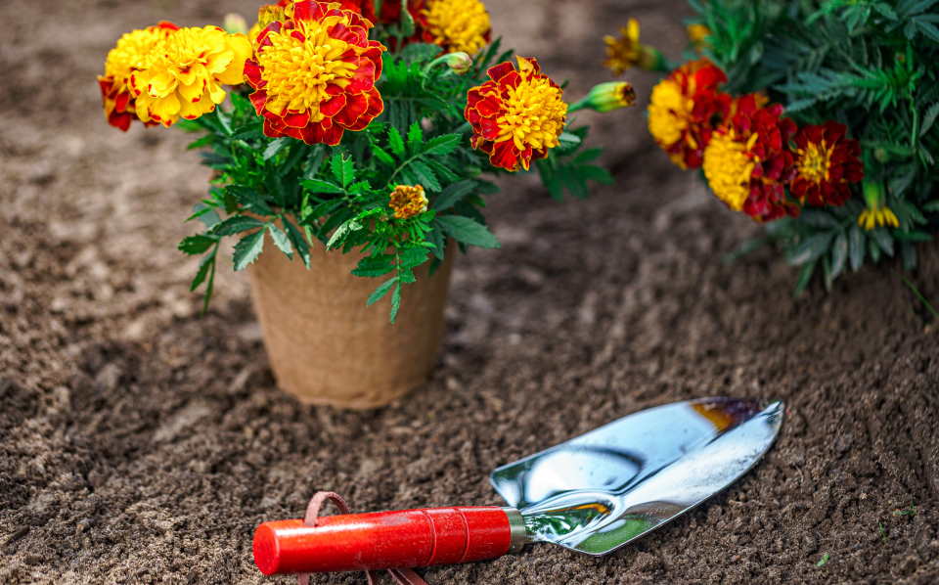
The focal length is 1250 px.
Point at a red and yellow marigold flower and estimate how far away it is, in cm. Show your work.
Position in the image: (752, 160)
Endpoints: (748, 95), (757, 220)
Size in the image = √((757 - 748)² + (220 - 95)²) = 125 px
Physical size ≈ 6.5 cm
Depth = focal length × physical size / size in the image = 1250 × 6.5 / 125 = 65.0 cm
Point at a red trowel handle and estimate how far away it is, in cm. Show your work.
Position in the image: (387, 540)
Endpoints: (254, 550), (522, 528)
Size in the image = √((522 - 254)² + (550 - 528)²) = 269 px
Physical size ≈ 11.9 cm
Depth = focal length × physical size / size in the image = 1250 × 11.9 / 269 = 55.3 cm
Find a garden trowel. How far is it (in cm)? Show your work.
Position in the image: (552, 496)
Endpoints: (262, 570), (779, 429)
Size in the image = √((779 - 262)² + (570 - 429)²) = 536 px
Physical size ≈ 26.1 cm
Depth = focal length × physical size / size in the image = 1250 × 26.1 / 536 = 60.9 cm
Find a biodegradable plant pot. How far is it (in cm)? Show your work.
Position in the image: (346, 329)
Endpoints: (254, 307), (438, 348)
Size in the image = √((438 - 254)² + (348 - 307)²) = 189 px
Physical size ≈ 10.4 cm
Depth = focal length × physical size / size in the image = 1250 × 10.4 / 189 = 68.8 cm
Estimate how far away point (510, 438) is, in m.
0.69
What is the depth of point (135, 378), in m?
0.71
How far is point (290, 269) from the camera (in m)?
0.66
